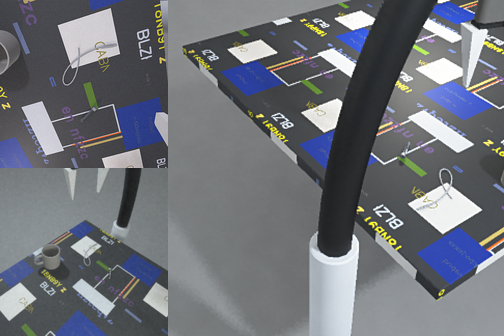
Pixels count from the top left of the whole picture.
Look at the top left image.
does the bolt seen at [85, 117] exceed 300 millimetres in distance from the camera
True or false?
True.
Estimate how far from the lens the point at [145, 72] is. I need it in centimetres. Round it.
Approximately 41 centimetres.
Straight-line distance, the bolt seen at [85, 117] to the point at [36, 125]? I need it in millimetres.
Straight line: 132 millimetres.
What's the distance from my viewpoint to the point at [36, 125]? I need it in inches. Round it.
Depth: 18 inches.
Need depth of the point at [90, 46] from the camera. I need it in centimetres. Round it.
About 38 centimetres from the camera.
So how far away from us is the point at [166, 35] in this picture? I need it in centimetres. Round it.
The depth is 107 centimetres.
